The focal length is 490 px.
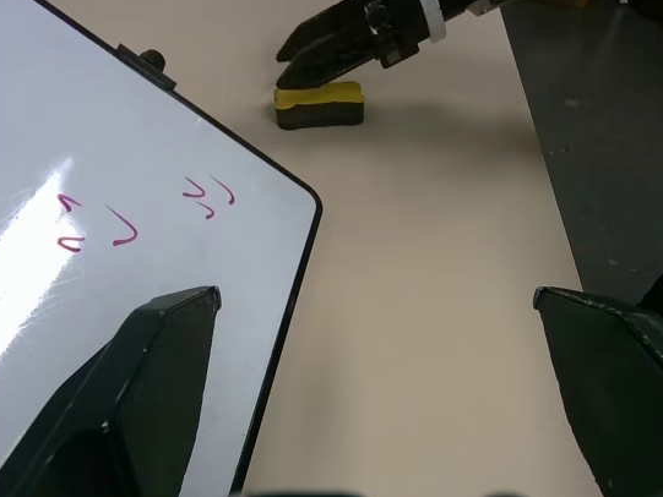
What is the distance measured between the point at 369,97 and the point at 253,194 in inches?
7.08

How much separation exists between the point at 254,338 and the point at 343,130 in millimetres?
202

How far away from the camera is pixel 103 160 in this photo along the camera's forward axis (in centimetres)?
20.8

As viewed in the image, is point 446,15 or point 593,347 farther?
point 446,15

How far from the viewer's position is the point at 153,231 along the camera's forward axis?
20.5cm

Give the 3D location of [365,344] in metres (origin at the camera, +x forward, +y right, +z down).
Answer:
(0.238, 0.017, 0.048)

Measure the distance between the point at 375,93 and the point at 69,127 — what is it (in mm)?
249

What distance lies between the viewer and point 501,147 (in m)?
0.350

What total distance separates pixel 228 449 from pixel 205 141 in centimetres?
15.2

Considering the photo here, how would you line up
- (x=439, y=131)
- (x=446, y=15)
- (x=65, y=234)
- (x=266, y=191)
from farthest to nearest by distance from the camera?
(x=439, y=131) → (x=446, y=15) → (x=266, y=191) → (x=65, y=234)

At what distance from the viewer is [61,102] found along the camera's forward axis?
8.27 inches

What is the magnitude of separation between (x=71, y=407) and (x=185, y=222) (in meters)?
0.163

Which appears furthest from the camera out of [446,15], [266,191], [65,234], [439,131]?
[439,131]

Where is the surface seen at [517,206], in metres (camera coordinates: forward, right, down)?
(0.309, 0.119, -0.027)

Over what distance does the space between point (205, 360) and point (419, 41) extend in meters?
0.276

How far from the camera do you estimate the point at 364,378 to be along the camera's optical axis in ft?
0.739

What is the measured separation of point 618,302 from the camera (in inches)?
3.20

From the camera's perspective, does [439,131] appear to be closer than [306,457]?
No

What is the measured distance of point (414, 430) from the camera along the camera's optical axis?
0.688ft

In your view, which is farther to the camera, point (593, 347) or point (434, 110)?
point (434, 110)

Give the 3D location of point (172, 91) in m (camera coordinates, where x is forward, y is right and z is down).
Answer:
(0.254, -0.083, -0.082)

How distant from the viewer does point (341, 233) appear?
290 mm

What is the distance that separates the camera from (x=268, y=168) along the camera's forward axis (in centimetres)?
27.0
